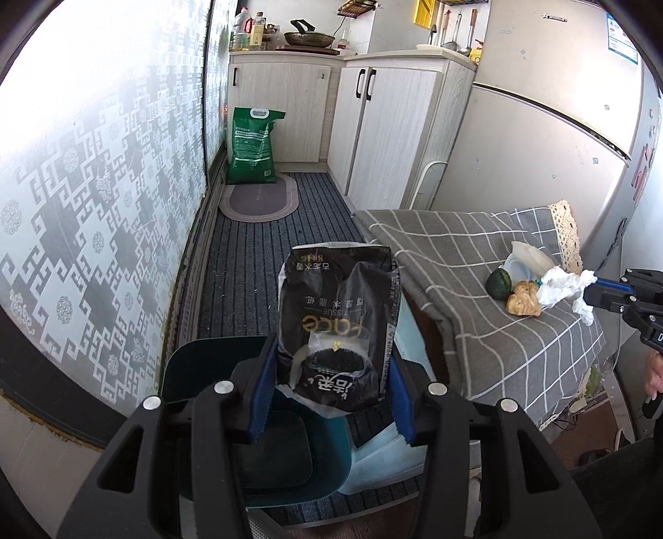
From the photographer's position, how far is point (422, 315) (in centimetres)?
18.0

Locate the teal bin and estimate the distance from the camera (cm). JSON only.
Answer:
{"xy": [290, 469], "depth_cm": 39.9}

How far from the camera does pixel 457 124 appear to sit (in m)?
0.501

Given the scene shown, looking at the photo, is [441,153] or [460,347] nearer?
[460,347]

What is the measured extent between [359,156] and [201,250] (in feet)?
2.283

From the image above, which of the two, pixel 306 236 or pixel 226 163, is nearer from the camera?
pixel 306 236

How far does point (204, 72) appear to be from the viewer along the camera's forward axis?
577 mm

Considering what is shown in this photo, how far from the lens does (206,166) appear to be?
2.754ft

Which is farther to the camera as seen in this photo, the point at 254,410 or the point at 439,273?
the point at 439,273

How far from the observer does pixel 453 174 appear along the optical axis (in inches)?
21.48

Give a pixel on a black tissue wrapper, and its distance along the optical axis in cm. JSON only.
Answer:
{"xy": [338, 324], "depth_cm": 10.9}

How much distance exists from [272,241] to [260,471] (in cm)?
75.6

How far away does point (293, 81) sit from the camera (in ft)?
3.341

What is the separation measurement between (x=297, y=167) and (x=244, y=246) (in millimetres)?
749

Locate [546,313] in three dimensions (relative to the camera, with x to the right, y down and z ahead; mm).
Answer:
(228, 41, 192)

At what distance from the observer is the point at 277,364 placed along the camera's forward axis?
0.346ft

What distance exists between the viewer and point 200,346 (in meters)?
0.308

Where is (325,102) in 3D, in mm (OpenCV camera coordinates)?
(-22, -922, 1143)

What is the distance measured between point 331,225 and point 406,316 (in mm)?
860
